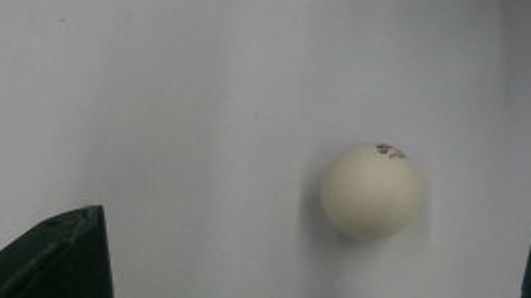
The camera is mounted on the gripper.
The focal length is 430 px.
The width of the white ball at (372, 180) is 4 cm.
